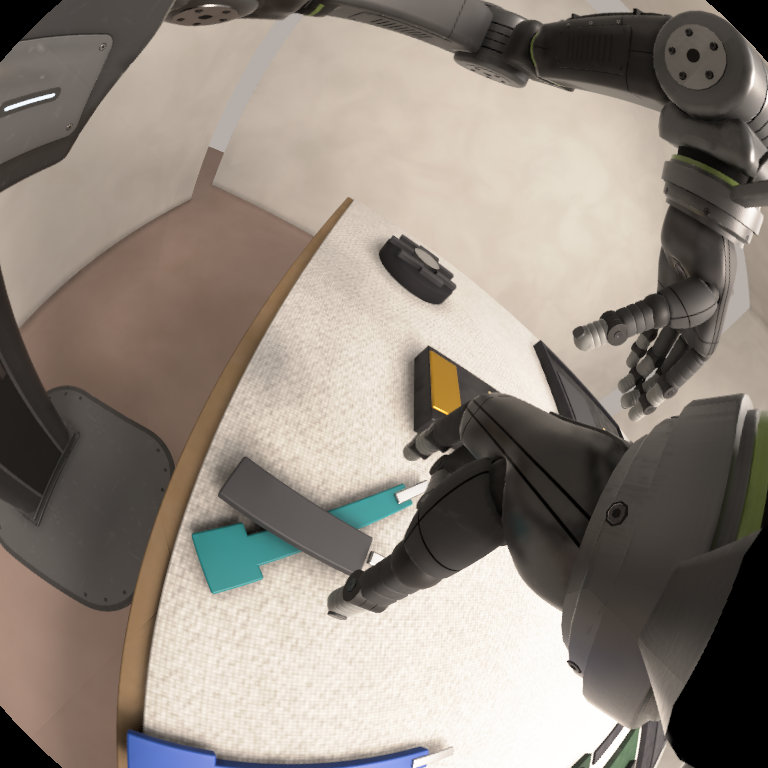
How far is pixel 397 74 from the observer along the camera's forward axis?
3.606 feet

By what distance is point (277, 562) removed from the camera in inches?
7.43

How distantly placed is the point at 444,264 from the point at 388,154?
1.294 meters

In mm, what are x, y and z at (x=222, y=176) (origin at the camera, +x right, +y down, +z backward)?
(-1155, -1484, -1584)

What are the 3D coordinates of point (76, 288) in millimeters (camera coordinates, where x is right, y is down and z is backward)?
(-1257, -390, -726)

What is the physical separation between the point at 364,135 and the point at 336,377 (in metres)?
1.877

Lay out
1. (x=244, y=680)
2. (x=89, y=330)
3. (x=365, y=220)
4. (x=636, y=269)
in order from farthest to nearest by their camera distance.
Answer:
1. (x=636, y=269)
2. (x=89, y=330)
3. (x=365, y=220)
4. (x=244, y=680)

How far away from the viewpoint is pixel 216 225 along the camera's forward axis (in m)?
1.424

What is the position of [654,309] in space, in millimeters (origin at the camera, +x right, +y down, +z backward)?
(138, -38, -107)

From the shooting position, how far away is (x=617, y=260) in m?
1.785

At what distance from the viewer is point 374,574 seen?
0.289ft

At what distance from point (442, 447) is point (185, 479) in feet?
0.623

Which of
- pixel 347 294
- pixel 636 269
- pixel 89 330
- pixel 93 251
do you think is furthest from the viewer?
pixel 636 269

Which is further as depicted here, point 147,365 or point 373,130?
point 373,130

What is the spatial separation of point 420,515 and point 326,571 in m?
0.178

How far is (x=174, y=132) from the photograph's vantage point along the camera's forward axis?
2.654ft

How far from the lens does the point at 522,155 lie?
54.94 inches

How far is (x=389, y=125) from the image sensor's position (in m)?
1.363

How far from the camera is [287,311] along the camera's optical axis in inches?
13.44

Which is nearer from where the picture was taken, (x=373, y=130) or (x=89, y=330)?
(x=89, y=330)

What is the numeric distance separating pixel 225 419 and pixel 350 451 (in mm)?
122

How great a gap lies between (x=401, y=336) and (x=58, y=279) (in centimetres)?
138.0

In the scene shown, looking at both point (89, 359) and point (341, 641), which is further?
point (89, 359)
